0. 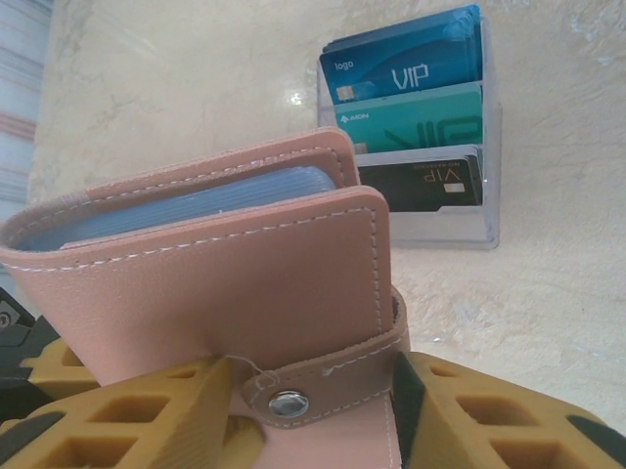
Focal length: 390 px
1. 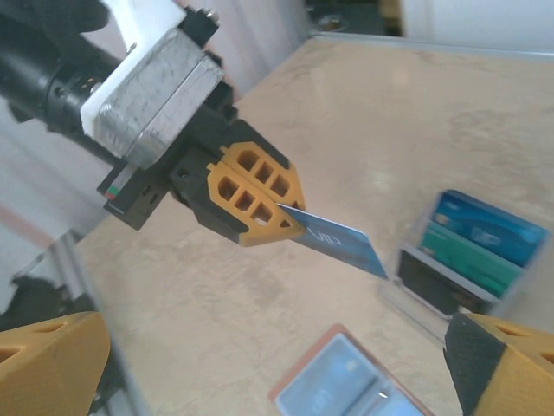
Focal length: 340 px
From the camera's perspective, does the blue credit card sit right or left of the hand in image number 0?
right

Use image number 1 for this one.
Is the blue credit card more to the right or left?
right

